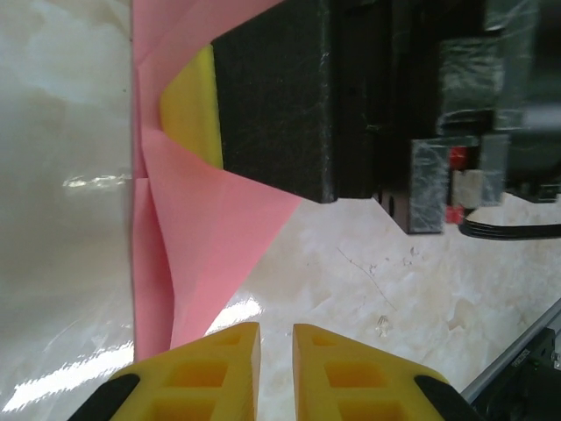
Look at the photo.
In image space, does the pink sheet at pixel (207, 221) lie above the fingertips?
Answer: Yes.
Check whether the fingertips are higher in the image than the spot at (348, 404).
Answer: Yes.
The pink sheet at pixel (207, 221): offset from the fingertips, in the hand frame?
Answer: I'd say 3.0 centimeters left, 0.4 centimeters up and 6.2 centimeters forward.
